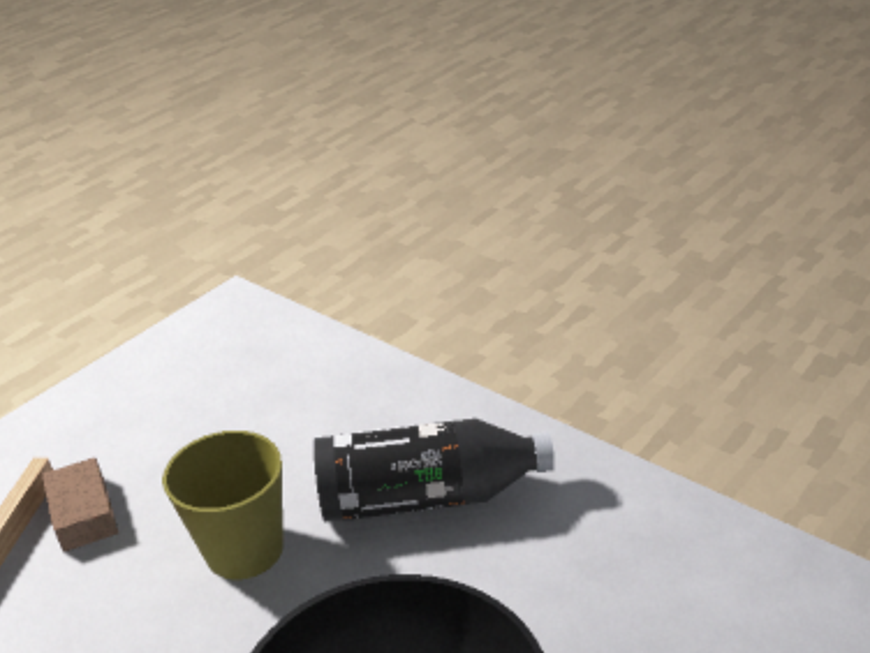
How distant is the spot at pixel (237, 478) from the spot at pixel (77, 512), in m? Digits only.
0.125
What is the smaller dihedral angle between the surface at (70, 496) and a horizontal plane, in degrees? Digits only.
0
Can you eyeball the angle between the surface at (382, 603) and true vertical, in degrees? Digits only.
16
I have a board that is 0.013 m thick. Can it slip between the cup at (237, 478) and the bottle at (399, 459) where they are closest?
Yes.
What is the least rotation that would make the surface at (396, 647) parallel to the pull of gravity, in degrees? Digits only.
39
